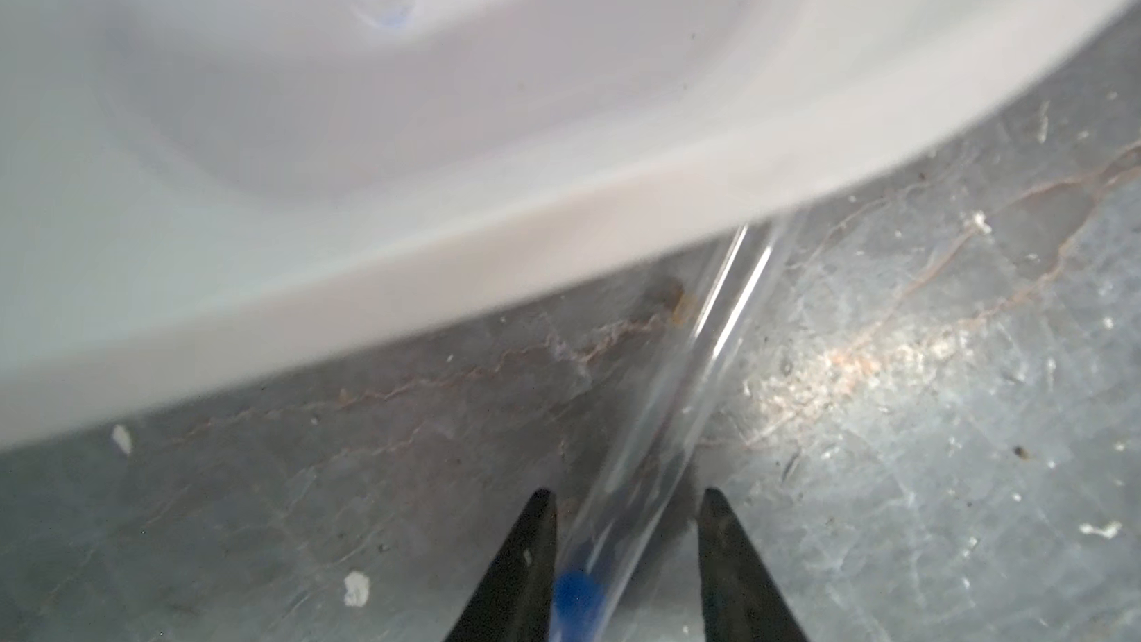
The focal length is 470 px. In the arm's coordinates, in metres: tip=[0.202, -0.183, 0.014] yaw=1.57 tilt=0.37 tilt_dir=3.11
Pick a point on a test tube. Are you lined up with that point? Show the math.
Test tube: at (680, 386)
Going straight down, the gripper lands at: (622, 501)
Error right in the image ~ 0.013 m
Error up in the image ~ 0.025 m
Image right, in the arm's axes = (cos(yaw), sin(yaw)) = (cos(1.57), sin(1.57)) = (0.001, 1.000)
Image up, in the arm's axes = (-sin(yaw), cos(yaw)) = (-1.000, 0.001)
Move = error right * image right + error up * image up = 0.013 * (0.001, 1.000) + 0.025 * (-1.000, 0.001) = (-0.025, 0.013) m
Goal = tip + move = (0.202, -0.183) + (-0.025, 0.013) = (0.177, -0.170) m
Distance to move = sqrt((-0.025)**2 + 0.013**2) = 0.028 m
Lined up (within 0.02 m)? 0.028 >= 0.02, so no
